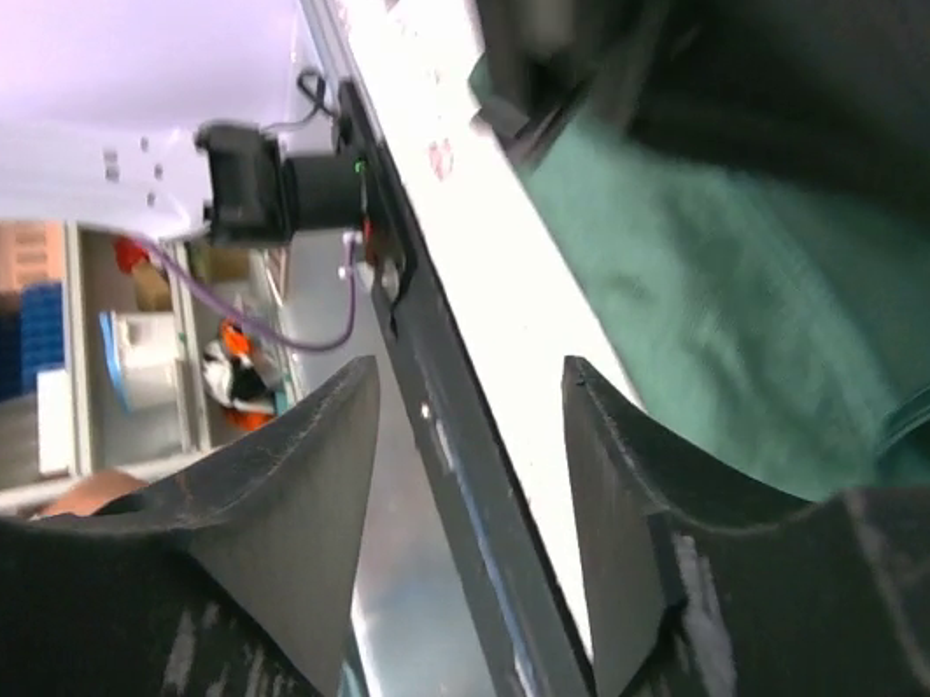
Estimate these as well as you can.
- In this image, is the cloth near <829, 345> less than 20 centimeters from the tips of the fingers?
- yes
